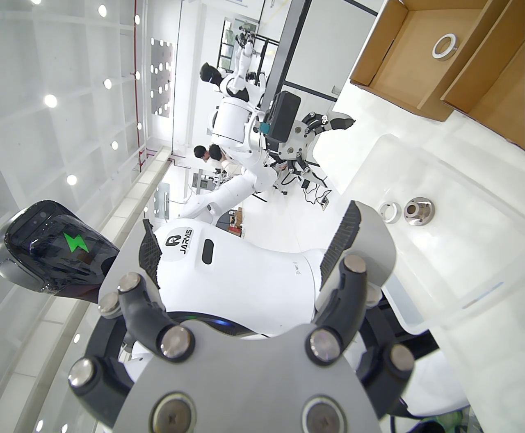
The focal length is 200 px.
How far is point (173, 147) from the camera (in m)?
5.90
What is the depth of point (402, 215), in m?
0.40
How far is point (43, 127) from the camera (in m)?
2.80
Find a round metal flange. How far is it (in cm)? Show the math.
Pixel: (418, 211)
Opposite edges: (419, 197), (419, 226)
Size in the image = 226 - 197 = 29 px
Physical size ≈ 5.5 cm
Distance = focal length × physical size / size in the image = 200 × 5.5 / 29 = 37.9 cm
